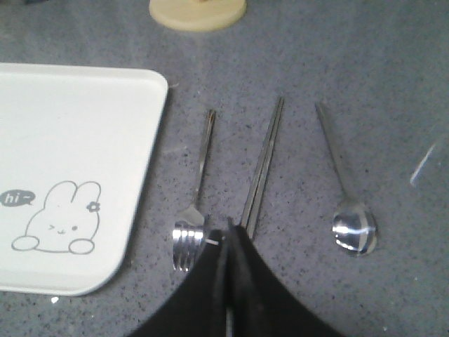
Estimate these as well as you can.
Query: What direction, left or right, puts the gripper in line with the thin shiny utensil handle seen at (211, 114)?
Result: left
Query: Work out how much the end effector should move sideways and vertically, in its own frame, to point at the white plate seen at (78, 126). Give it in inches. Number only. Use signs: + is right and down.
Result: -6.2, 1.0
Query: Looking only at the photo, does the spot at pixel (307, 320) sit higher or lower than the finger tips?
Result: lower
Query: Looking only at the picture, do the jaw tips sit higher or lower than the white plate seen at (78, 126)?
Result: lower
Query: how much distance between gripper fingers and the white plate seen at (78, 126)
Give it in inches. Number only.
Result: 12.0
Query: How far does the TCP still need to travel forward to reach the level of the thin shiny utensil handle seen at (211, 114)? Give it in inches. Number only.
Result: 10.9
